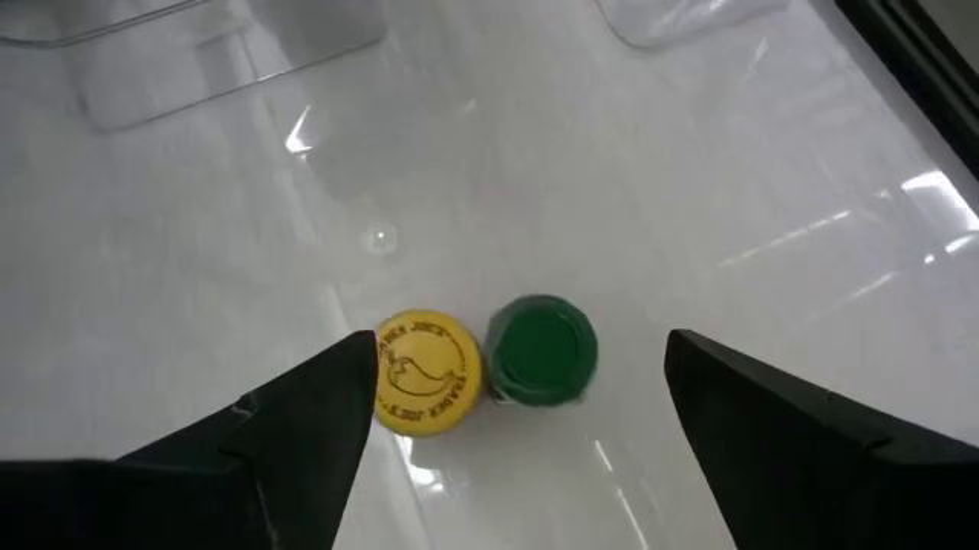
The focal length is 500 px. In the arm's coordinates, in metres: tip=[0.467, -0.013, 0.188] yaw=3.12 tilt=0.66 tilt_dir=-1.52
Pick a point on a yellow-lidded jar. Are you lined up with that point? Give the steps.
Yellow-lidded jar: at (426, 372)
Where the gripper would land, going straight down: (527, 387)
Offset right in the picture ≈ -0.039 m
Offset up in the picture ≈ 0.006 m
Picture right, in the arm's axes = (cos(yaw), sin(yaw)) = (cos(3.12), sin(3.12)) = (-1.000, 0.022)
Picture up, in the arm's axes = (-sin(yaw), cos(yaw)) = (-0.022, -1.000)
Move = offset right * picture right + offset up * picture up = -0.039 * (-1.000, 0.022) + 0.006 * (-0.022, -1.000) = (0.039, -0.007) m
Goal = tip + move = (0.467, -0.013) + (0.039, -0.007) = (0.506, -0.020) m
Distance to move = sqrt(0.039^2 + (-0.007)^2) = 0.040 m
Lined up (within 0.02 m)? 0.040 >= 0.02, so no
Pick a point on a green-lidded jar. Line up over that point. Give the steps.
Green-lidded jar: at (542, 352)
Where the gripper would land, going straight down: (527, 387)
Offset right in the picture ≈ 0.007 m
Offset up in the picture ≈ 0.014 m
Picture right, in the arm's axes = (cos(yaw), sin(yaw)) = (cos(3.12), sin(3.12)) = (-1.000, 0.022)
Picture up, in the arm's axes = (-sin(yaw), cos(yaw)) = (-0.022, -1.000)
Move = offset right * picture right + offset up * picture up = 0.007 * (-1.000, 0.022) + 0.014 * (-0.022, -1.000) = (-0.007, -0.014) m
Goal = tip + move = (0.467, -0.013) + (-0.007, -0.014) = (0.460, -0.027) m
Distance to move = sqrt((-0.007)^2 + (-0.014)^2) = 0.016 m
Lined up to begin with (within 0.02 m)? 0.016 < 0.02, so yes
